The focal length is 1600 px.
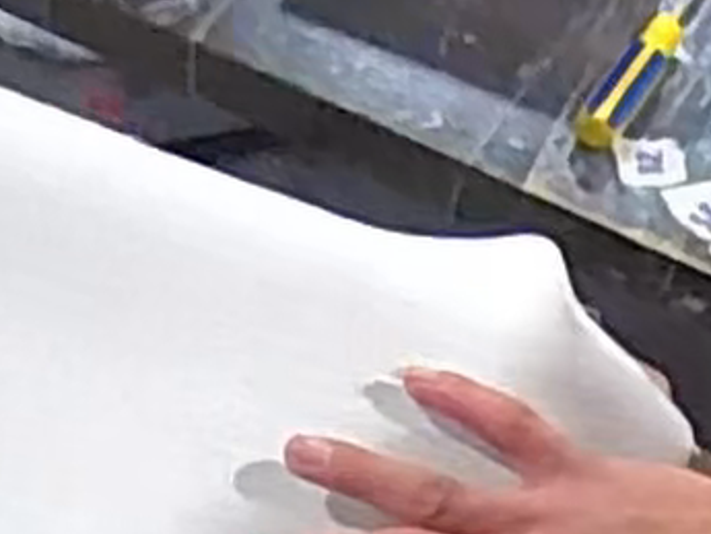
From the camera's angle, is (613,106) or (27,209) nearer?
(27,209)

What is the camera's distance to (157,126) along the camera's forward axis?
1.022m

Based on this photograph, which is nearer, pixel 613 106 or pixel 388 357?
pixel 388 357

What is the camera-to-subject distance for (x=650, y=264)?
973 millimetres

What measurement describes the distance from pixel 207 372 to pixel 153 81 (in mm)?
493

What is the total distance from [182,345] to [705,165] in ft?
1.705

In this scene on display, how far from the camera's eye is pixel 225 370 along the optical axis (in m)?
0.561

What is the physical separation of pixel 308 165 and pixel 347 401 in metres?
0.462

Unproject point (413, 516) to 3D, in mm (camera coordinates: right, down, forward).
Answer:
(18, 79, 515)

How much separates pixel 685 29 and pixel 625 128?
0.333 feet

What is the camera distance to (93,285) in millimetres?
574

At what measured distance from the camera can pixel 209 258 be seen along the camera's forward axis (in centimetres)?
58.0

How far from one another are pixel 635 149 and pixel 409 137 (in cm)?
14.0

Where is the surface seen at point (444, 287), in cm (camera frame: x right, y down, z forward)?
(3.3, 0.7, 59.7)

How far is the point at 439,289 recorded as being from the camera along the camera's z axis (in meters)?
0.593

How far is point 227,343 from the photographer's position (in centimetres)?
56.6

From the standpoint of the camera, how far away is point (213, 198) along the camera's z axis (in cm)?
60.9

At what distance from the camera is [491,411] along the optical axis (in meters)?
0.532

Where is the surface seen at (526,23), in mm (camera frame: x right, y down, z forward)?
(113, -161, 1055)

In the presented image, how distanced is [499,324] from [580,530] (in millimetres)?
100
